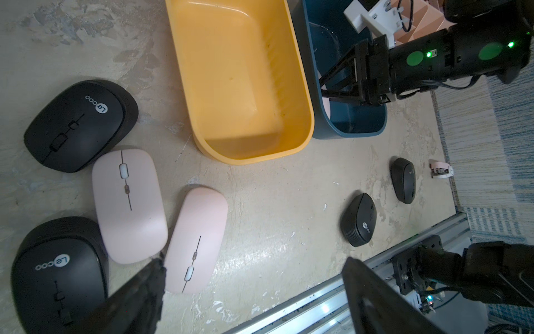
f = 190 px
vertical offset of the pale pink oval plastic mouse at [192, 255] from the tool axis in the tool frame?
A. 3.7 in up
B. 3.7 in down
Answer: B
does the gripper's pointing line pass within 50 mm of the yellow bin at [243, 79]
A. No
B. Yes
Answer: A
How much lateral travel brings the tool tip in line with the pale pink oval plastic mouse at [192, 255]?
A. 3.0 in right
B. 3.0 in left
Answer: B
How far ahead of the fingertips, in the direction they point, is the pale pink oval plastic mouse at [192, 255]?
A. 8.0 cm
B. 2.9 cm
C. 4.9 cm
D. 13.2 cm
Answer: A
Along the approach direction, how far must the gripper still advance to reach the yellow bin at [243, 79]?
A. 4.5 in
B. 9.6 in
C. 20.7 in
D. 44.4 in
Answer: B
